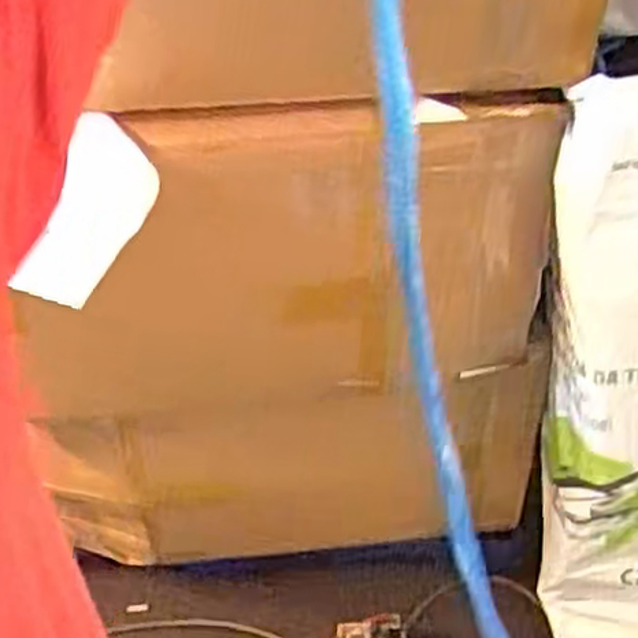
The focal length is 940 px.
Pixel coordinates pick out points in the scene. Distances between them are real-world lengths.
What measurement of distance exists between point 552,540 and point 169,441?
0.571 meters

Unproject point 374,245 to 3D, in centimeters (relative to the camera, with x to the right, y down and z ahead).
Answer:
(6.4, -8.2, 112.2)

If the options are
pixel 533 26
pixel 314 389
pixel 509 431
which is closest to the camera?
pixel 533 26

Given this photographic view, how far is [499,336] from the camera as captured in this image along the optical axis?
135.1cm

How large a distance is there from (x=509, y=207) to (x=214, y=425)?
50.7 centimetres

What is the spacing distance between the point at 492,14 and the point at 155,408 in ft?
2.213

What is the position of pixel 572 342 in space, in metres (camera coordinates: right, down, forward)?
(0.310, 0.032, 1.164)

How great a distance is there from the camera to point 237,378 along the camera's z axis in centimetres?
130.5

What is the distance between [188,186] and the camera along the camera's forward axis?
109.2cm

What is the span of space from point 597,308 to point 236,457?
1.839 feet

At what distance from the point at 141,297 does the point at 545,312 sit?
547 millimetres

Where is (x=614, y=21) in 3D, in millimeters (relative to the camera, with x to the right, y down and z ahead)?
(335, -333, 1140)

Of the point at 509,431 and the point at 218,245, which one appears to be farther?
the point at 509,431

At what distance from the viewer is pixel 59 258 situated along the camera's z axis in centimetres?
93.6

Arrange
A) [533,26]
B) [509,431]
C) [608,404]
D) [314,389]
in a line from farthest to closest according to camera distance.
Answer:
[509,431], [314,389], [608,404], [533,26]

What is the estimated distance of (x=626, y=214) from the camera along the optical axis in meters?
1.055

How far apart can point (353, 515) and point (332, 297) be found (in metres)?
0.444

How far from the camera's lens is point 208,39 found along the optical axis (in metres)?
1.022

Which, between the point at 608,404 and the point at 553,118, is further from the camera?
the point at 608,404

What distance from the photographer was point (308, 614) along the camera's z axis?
1.436 metres

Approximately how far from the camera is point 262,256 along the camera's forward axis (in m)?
1.168

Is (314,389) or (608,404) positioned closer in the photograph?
(608,404)

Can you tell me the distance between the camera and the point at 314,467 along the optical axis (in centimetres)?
139.9
